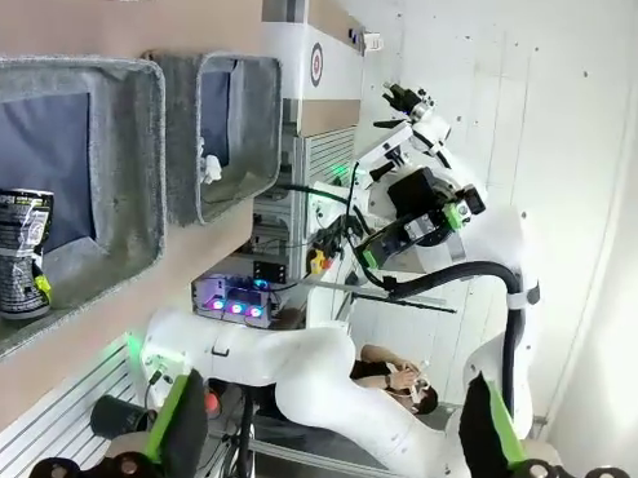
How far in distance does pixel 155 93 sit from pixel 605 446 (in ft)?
10.662

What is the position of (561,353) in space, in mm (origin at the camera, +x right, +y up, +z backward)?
(2005, -914, -3432)

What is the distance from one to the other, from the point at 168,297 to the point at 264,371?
0.241 metres

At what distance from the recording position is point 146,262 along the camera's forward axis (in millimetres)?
490

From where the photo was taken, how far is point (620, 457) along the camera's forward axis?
2.220 meters

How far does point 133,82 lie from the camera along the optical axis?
0.455 m

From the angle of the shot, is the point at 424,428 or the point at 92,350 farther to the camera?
the point at 424,428

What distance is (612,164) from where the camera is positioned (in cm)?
293.1

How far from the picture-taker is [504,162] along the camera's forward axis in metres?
3.196

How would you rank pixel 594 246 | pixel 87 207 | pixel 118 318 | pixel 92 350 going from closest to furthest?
1. pixel 87 207
2. pixel 92 350
3. pixel 118 318
4. pixel 594 246

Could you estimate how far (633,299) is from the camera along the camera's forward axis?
2.538 metres

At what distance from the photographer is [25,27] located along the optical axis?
13.45 inches

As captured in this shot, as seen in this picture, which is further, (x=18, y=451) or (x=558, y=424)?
(x=558, y=424)

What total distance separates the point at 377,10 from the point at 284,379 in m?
3.109

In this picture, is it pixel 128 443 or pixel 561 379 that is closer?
pixel 128 443

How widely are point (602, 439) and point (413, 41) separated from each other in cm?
307.0

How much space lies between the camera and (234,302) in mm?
2506

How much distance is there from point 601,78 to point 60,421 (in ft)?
11.736

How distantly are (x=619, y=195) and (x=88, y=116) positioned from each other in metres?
3.495

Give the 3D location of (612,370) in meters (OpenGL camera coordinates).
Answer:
(1.986, -0.848, -2.635)

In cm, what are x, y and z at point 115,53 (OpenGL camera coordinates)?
(-23.2, 21.7, -47.7)

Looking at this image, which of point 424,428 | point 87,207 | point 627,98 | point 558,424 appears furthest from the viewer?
point 558,424

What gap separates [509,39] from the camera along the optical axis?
294.6 centimetres
